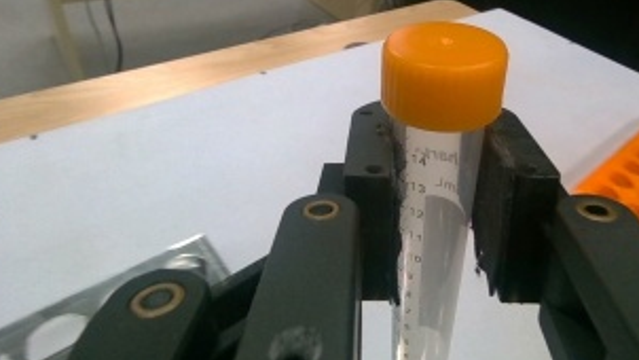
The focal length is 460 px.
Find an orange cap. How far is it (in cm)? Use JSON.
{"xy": [443, 56], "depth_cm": 8.3}
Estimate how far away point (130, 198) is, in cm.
31.8
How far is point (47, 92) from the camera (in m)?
0.437
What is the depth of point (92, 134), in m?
0.368
